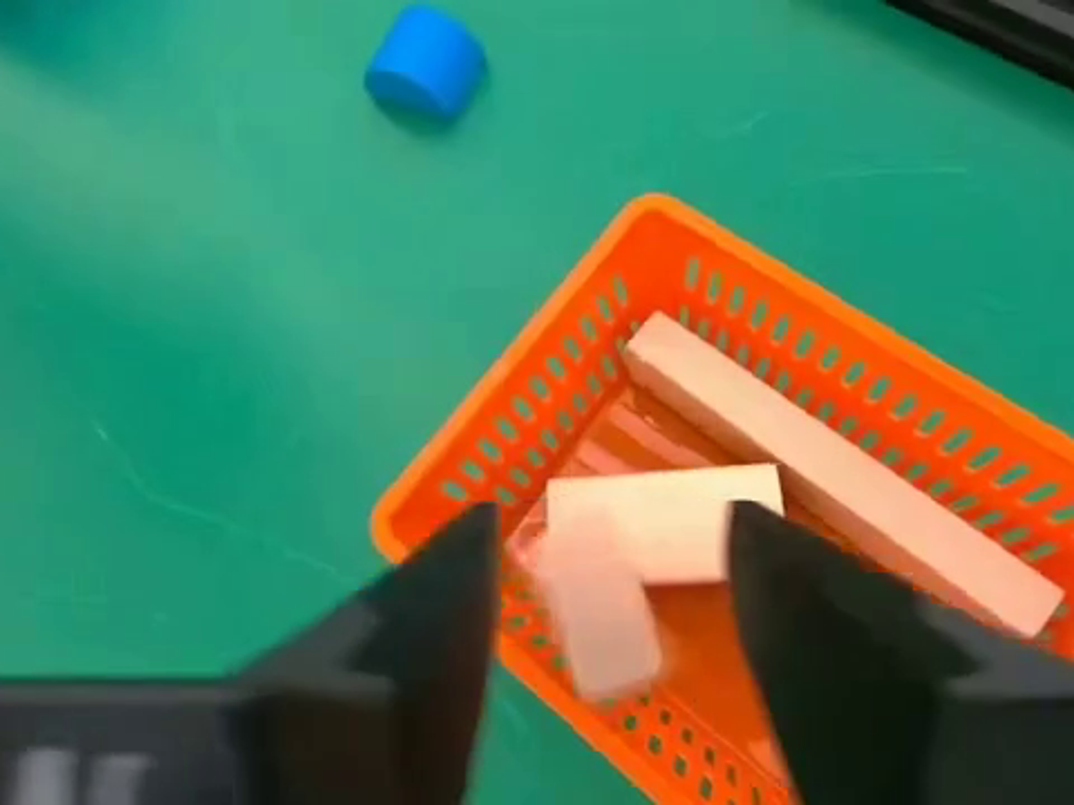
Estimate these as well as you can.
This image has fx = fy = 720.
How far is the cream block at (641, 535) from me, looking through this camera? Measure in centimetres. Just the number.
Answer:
18
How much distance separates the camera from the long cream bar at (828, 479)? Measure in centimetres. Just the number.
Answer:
18
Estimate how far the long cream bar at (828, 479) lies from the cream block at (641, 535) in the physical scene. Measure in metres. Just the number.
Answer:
0.05
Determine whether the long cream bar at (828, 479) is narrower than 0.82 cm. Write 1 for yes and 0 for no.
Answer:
0
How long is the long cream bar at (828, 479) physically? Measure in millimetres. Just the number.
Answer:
117
